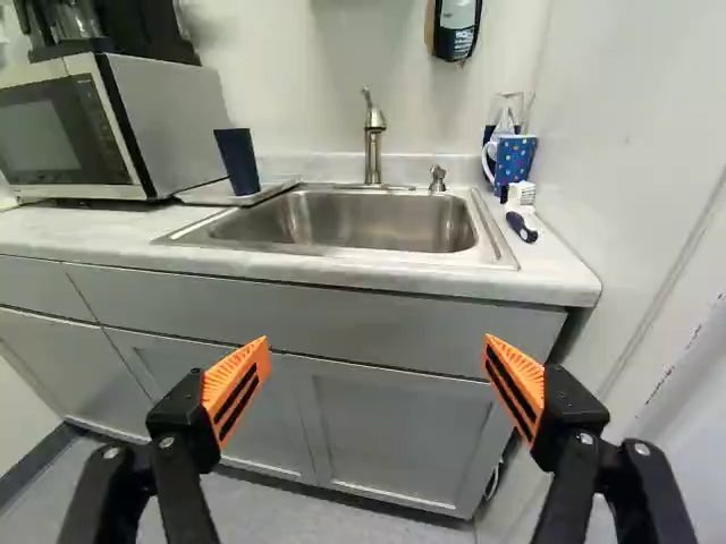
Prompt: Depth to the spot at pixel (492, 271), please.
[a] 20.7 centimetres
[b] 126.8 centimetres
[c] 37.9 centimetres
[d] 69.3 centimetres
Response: [c]

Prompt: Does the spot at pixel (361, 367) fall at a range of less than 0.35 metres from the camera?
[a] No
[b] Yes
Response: [a]

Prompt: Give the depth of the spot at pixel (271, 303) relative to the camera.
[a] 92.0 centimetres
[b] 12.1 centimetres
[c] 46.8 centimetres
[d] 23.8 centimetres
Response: [c]

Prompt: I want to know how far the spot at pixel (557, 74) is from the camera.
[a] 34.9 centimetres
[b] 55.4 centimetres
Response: [b]

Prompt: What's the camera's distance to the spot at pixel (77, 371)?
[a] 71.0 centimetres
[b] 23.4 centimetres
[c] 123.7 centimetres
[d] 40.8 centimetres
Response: [a]

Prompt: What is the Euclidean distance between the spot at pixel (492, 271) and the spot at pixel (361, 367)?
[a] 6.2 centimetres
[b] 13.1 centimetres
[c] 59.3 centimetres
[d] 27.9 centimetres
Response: [d]

